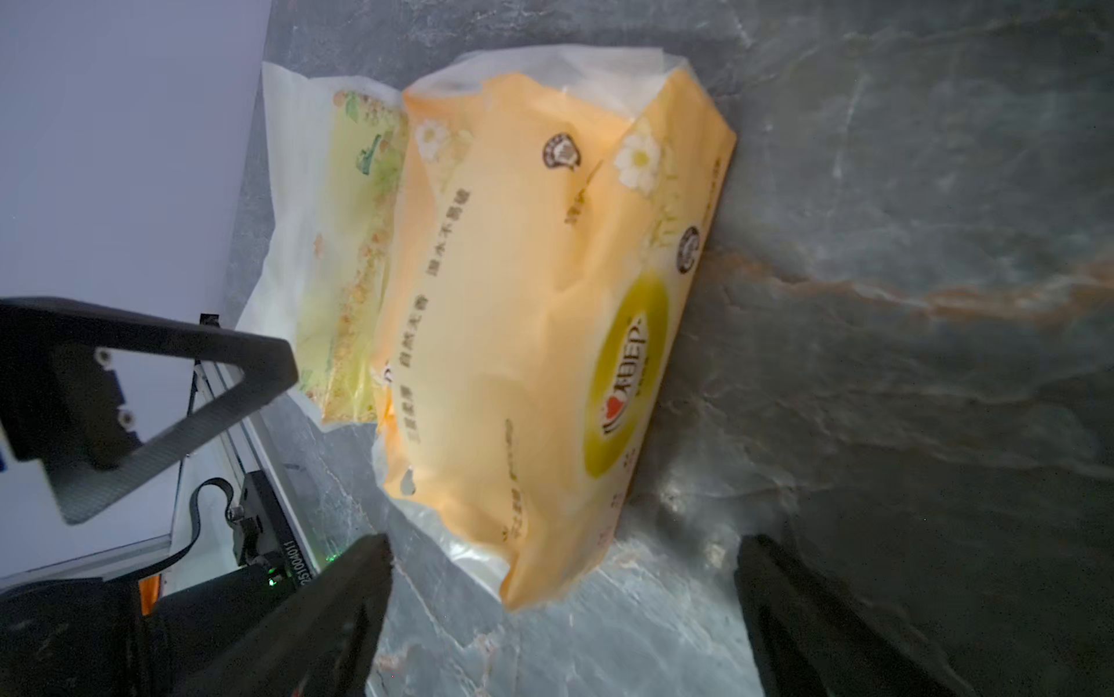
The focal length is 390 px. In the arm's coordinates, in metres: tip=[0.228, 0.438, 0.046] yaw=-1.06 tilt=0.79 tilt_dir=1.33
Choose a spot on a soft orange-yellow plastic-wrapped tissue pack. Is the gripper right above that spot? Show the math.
Soft orange-yellow plastic-wrapped tissue pack: pixel (543, 331)
Where the gripper would land: (570, 556)
Gap right in the picture ≈ 0.009 m (as if seen from straight overhead; perspective puts the point's pixel left of the landing spot)
Gap up in the picture ≈ 0.051 m
Picture right, in the arm's axes = (cos(yaw), sin(yaw)) = (cos(-1.06), sin(-1.06)) = (0.489, -0.872)
Picture up, in the arm's axes = (-sin(yaw), cos(yaw)) = (0.872, 0.489)
Move = gap right × picture right + gap up × picture up = 0.009 × (0.489, -0.872) + 0.051 × (0.872, 0.489) = (0.049, 0.017) m
Target = tip + move = (0.228, 0.438) + (0.049, 0.017) = (0.277, 0.455) m
Distance to move = √(0.049² + 0.017²) = 0.052 m
Lined up (within 0.02 m)? 0.052 ≥ 0.02, so no
